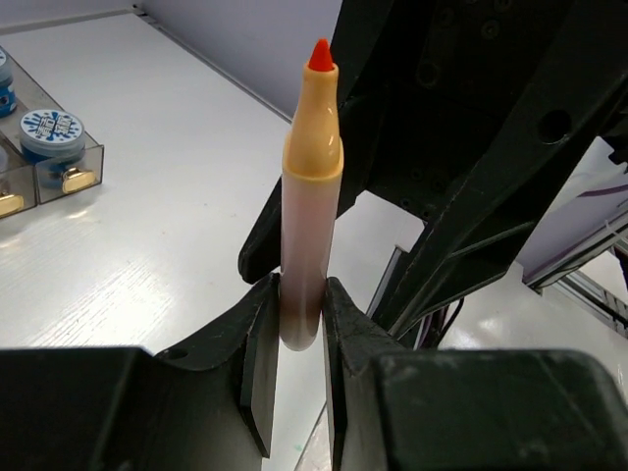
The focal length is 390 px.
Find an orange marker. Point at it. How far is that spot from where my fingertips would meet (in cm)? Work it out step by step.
Where the fingertips would meet: pixel (301, 282), depth ≈ 14.9 cm
Orange marker: pixel (312, 149), depth ≈ 8.9 cm
Ahead = object depth − fingertip depth = 8.9 − 14.9 = -6.0 cm
Right of the fingertips ≈ 0.5 cm
Down from the fingertips ≈ -3.7 cm
Total distance = √(ahead² + right² + down²) = √((-6.0)² + 0.5² + (-3.7)²) = 7.1 cm
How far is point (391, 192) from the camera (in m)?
0.169
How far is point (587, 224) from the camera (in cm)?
69.6
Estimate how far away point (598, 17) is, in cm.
8.5
